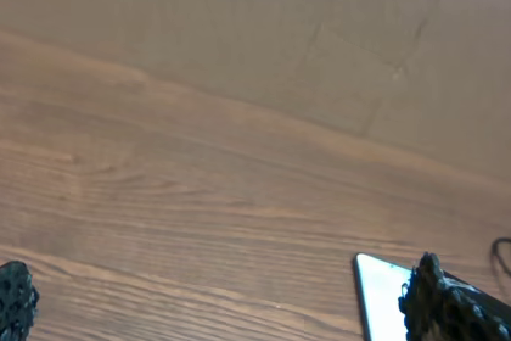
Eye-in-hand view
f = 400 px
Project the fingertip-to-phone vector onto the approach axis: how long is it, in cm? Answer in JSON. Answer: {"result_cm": 20.5}
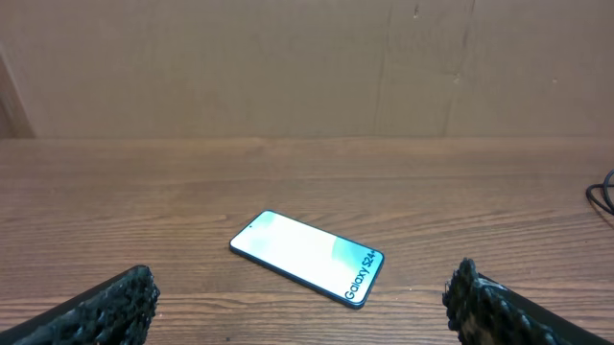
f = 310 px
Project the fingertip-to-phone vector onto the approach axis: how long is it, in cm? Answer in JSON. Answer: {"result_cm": 17.7}
